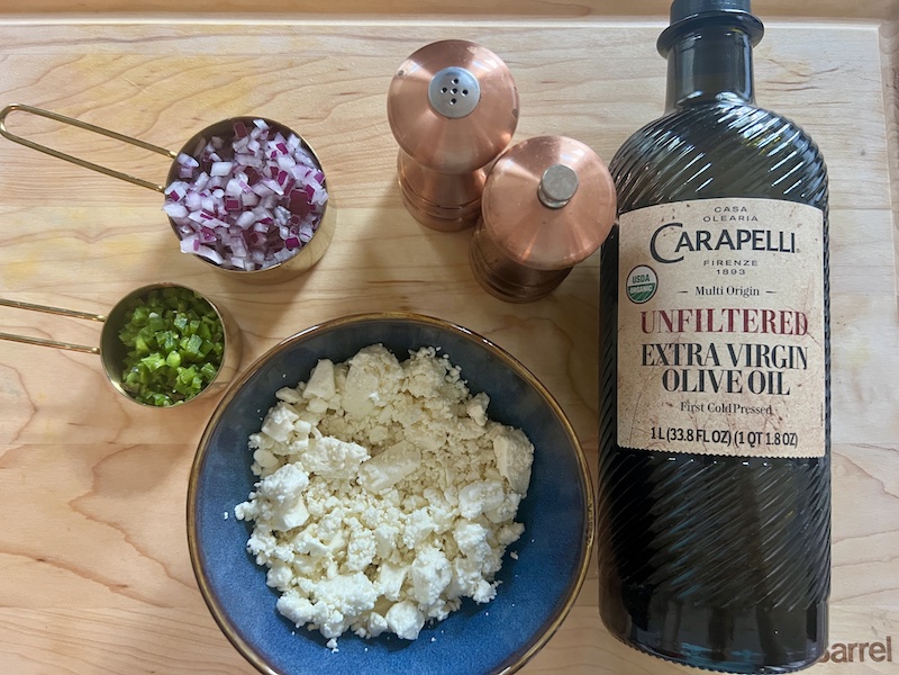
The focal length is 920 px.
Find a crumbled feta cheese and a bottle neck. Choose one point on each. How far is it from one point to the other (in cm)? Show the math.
Crumbled feta cheese: at (382, 495), depth ~ 37.9 cm
Bottle neck: at (710, 68), depth ~ 35.3 cm
Difference across the image ~ 21.1 cm
Depth difference = 37.9 - 35.3 = 2.6 cm
Distance = sqrt(difference across the image**2 + depth difference**2) = sqrt(21.1**2 + 2.6**2) = 21.3 cm
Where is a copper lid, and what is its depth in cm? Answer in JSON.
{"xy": [548, 203], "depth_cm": 31.7}
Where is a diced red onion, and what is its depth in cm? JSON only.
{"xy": [247, 197], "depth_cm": 38.4}
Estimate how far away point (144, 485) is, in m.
0.41
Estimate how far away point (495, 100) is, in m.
0.33
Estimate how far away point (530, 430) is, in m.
0.38
